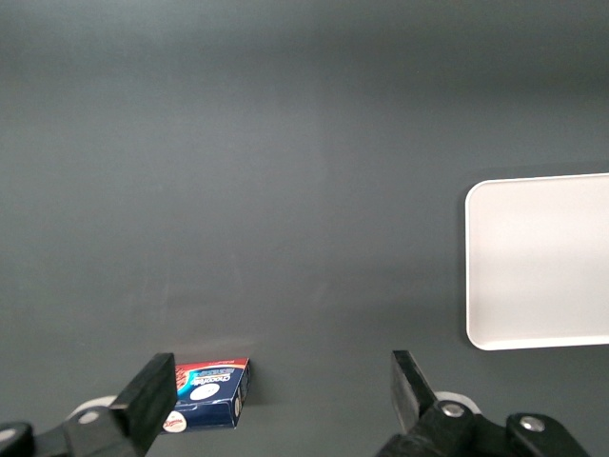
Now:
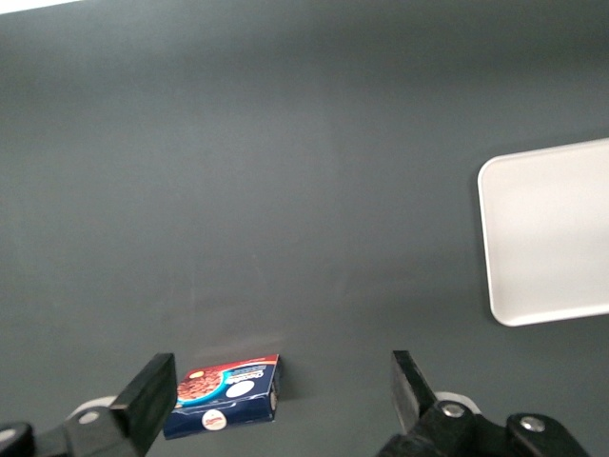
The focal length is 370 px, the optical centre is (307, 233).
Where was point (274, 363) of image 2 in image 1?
[243, 367]
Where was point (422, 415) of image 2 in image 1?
on the gripper
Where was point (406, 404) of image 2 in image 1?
on the gripper
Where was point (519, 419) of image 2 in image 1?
on the gripper
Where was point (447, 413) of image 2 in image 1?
on the gripper
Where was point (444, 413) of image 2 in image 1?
on the gripper
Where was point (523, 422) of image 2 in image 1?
on the gripper
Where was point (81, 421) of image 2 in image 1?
on the gripper
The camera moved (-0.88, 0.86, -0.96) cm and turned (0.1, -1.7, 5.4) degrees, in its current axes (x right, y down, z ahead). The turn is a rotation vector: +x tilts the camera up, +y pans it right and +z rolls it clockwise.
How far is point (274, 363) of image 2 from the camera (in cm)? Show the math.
Match in image 1: (243, 367)
Lens distortion: small
Without the rotation = (243, 367) rotated by (-0.1, 1.7, -5.4) degrees = (267, 372)
Parallax in y = 372 - 363 = 9 px, too small to triangulate
Depth by eye ≈ 49.7 cm
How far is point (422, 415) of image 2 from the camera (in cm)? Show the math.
Match in image 1: it moves with the camera, so can't triangulate
Depth by eye ≈ 10.8 cm
